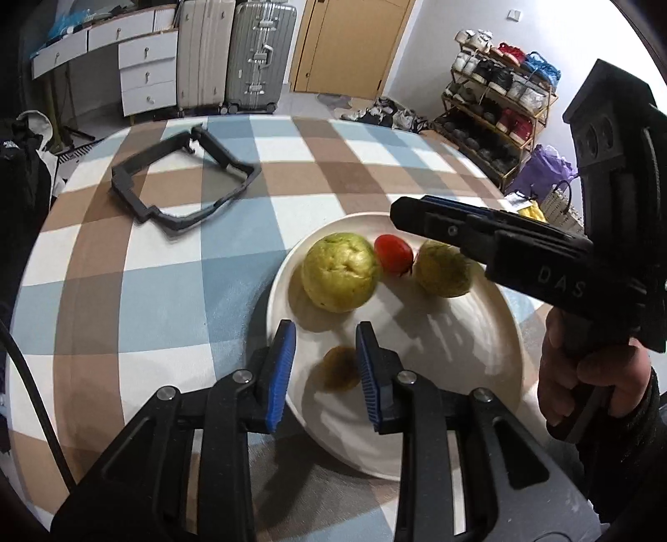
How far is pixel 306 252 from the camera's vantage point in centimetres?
19.3

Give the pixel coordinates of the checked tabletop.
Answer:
[166,292]

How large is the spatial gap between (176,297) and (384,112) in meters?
2.54

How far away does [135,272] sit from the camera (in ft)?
0.55

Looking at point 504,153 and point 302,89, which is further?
point 302,89

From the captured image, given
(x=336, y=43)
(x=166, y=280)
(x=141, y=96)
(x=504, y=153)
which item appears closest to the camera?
(x=166, y=280)

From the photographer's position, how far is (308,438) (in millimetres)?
133

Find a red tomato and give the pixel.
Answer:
(393, 253)

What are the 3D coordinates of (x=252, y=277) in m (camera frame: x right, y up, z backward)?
(-0.059, -0.012, -0.197)

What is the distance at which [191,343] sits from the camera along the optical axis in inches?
5.96

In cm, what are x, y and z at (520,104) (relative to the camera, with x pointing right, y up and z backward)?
(123.3, 100.1, -104.5)

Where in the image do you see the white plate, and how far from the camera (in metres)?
(492, 367), 0.182 metres

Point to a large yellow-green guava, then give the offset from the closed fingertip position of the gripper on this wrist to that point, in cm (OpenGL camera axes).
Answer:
(341, 277), offset (0.9, 2.6, -2.5)

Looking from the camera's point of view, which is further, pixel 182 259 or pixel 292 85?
pixel 292 85

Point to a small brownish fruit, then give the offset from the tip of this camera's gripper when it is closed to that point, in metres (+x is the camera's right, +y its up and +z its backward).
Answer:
(341, 368), offset (0.009, -0.031, -0.018)

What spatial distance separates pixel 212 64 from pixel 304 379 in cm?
180.2

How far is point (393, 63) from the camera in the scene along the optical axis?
2180 mm

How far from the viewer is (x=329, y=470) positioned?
12.1 centimetres

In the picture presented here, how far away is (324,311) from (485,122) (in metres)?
1.89

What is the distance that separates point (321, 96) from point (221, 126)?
241.1 centimetres

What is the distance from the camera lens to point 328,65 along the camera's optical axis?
2.00m

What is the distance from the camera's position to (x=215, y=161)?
0.28 m
